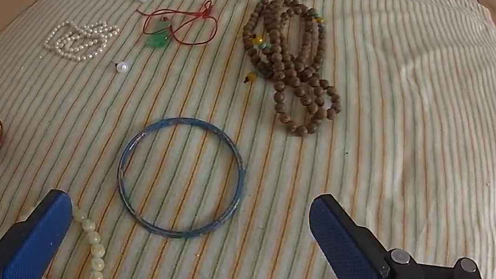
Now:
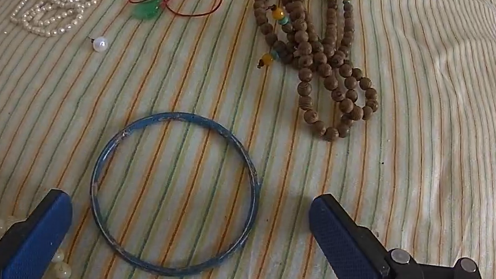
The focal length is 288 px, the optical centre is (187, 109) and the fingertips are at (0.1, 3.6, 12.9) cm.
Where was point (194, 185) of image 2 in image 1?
[196, 170]
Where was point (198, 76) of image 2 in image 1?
[198, 90]
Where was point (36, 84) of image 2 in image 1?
[70, 99]
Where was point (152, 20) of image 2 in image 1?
[163, 48]
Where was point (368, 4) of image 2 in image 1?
[342, 25]
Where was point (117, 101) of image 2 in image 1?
[136, 111]
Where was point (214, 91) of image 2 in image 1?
[210, 101]
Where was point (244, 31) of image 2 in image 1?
[235, 54]
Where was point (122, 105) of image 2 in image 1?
[140, 113]
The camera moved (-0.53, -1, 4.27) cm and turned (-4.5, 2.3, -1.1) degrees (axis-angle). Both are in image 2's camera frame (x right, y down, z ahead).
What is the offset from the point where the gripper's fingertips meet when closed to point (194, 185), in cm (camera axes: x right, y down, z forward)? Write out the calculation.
Match in image 1: (196, 170)
Lens distortion: small
Corrected for the turn = (196, 170) rotated by (4.5, -2.3, 1.1) degrees = (183, 147)
Parallax in y = 147 - 185 = -38 px
Pixels from centre = 147 - 109 = 38 px
Depth = (focal length * move down - pixels from centre * move ahead) / parallax = (288 * (-1) - 38 * 4.27) / (-38) = (-288 - 162.26) / (-38) = -450.26 / (-38) = 11.8 cm
Right of the camera = (x - centre x) * depth / focal length = (194 - 187) * 11.8 / 288 = 0.3 cm
Down from the camera = (y - centre y) * depth / focal length = (185 - 109) * 11.8 / 288 = 3.1 cm
From the fingertips = (right, down, depth) - fingertips = (0.3, 3.1, 11.8) - (0.1, 3.6, 12.9) = (0.2, -0.5, -1.1) cm
Would the fingertips close on that exact spot? yes
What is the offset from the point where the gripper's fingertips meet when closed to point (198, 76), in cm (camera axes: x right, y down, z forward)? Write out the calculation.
Match in image 1: (198, 90)
Lens distortion: small
Corrected for the turn = (198, 90) rotated by (4.5, -2.3, 1.1) degrees = (187, 67)
Parallax in x = 187 - 198 = -11 px
Pixels from centre = 187 - 187 = 0 px
Depth = (focal length * move right - pixels from centre * move ahead) / parallax = (288 * (-0.53) - 0 * 4.27) / (-11) = (-152.64 - 0) / (-11) = -152.64 / (-11) = 13.9 cm
Right of the camera = (x - centre x) * depth / focal length = (198 - 187) * 13.9 / 288 = 0.5 cm
Down from the camera = (y - centre y) * depth / focal length = (76 - 109) * 13.9 / 288 = -1.6 cm
From the fingertips = (right, down, depth) - fingertips = (0.5, -1.6, 13.9) - (0.1, 3.6, 12.9) = (0.4, -5.2, 1.0) cm
Would the fingertips close on that exact spot? no
